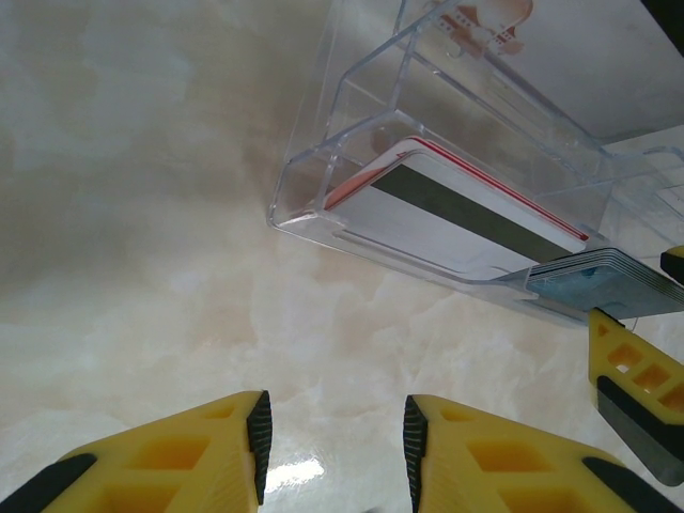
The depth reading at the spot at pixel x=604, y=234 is 24.9 cm.
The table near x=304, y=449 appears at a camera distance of 15.8 cm.
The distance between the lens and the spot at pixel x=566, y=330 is 24.1 cm.
